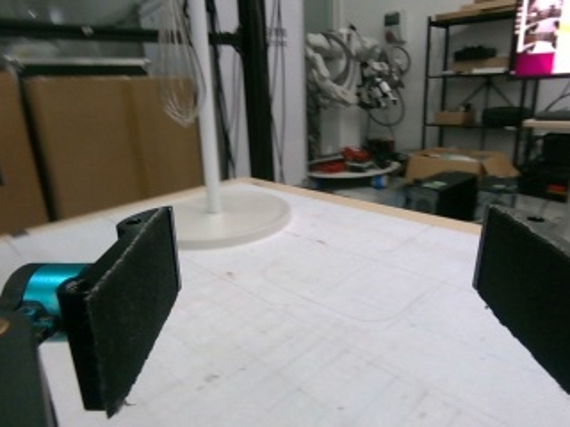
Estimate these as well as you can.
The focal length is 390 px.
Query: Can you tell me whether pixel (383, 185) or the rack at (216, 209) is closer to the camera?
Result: The rack at (216, 209).
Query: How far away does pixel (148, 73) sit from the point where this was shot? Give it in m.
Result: 2.315 m.
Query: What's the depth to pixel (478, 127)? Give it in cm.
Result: 309.4 cm.
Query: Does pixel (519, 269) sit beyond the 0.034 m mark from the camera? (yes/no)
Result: Yes.
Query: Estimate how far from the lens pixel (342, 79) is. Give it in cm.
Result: 327.9 cm.
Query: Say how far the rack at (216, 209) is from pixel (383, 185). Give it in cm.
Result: 285.3 cm.
